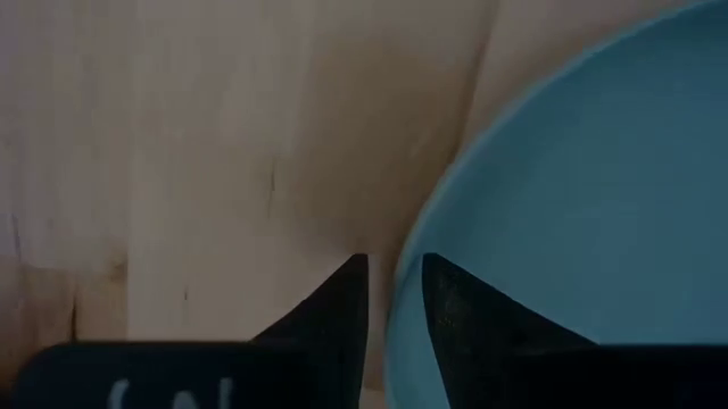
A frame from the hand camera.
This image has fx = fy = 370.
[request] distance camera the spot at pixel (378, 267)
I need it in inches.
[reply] 4.4 in
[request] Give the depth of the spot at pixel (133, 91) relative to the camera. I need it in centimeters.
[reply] 9.1 cm
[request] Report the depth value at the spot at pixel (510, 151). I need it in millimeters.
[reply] 101 mm
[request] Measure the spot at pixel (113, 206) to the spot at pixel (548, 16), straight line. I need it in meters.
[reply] 0.126 m
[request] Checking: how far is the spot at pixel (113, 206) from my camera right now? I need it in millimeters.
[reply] 100 mm
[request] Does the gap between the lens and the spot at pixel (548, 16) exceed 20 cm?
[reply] no
